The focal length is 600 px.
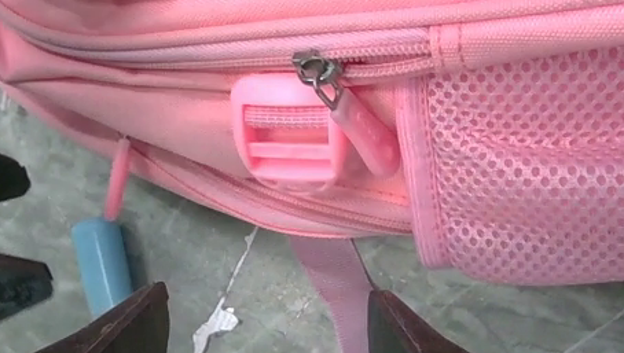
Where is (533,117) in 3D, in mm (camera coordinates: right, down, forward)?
(60, -16, 165)

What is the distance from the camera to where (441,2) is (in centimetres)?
14.6

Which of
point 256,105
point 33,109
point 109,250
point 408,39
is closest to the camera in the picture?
point 408,39

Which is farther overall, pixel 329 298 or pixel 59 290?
pixel 59 290

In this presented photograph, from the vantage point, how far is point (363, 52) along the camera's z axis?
0.15 metres

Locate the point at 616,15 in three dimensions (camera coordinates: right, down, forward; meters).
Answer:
(0.065, -0.034, 0.134)

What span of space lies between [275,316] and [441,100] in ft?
0.47

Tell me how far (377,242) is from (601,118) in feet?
0.37

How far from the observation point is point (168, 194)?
286mm

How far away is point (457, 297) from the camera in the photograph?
24.3 cm

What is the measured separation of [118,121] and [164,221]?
96mm

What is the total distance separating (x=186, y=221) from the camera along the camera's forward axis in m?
0.28

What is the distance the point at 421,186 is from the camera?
0.570 ft

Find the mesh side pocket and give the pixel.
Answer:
(575, 161)

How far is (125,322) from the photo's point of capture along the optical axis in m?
0.11

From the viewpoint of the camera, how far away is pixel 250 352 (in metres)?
0.27

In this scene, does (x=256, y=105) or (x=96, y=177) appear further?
(x=96, y=177)

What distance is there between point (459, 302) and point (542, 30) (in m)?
0.13
